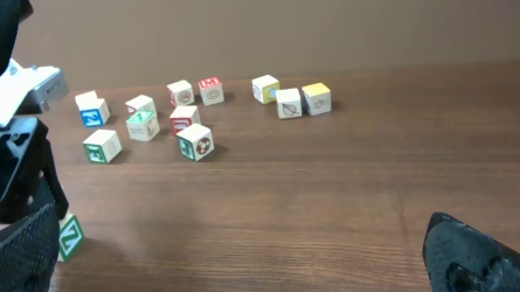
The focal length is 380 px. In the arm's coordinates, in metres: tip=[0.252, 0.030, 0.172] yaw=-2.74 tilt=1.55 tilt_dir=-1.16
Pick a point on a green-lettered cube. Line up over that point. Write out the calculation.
Green-lettered cube: pixel (71, 235)
Going straight down, the gripper lands: below the picture
Gap right in the picture ≈ -0.177 m
Gap up in the picture ≈ 0.176 m
Picture right, in the arm's axes = (cos(yaw), sin(yaw)) = (cos(-2.74), sin(-2.74)) = (-0.920, -0.391)
Picture up, in the arm's axes = (-sin(yaw), cos(yaw)) = (0.391, -0.920)
Move = gap right * picture right + gap up * picture up = -0.177 * (-0.920, -0.391) + 0.176 * (0.391, -0.920) = (0.232, -0.093) m
Goal = tip + move = (0.252, 0.030) + (0.232, -0.093) = (0.484, -0.063) m
Length of the move = sqrt(0.232^2 + (-0.093)^2) = 0.250 m
Lined up before moving (within 0.02 m)? 0.250 >= 0.02, so no
